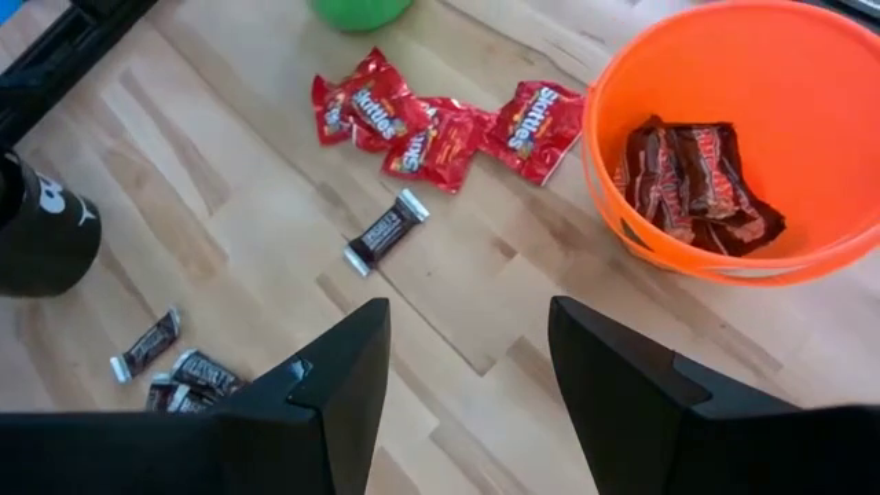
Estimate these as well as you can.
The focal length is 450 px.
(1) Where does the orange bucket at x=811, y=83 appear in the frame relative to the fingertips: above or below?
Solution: Above.
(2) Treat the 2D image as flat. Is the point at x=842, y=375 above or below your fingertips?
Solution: Below.
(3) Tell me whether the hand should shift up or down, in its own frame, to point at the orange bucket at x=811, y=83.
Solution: Up.
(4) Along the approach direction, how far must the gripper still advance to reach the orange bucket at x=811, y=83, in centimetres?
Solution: 16.2 centimetres.
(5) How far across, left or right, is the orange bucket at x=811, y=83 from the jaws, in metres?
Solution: 0.195 metres to the right.
